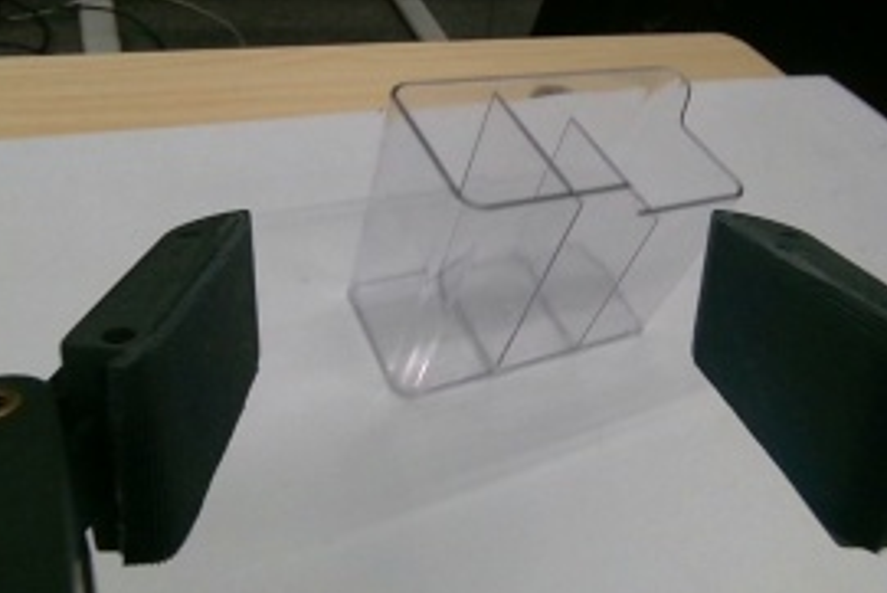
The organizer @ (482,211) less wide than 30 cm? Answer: Yes.
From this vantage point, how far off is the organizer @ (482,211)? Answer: 8 in.
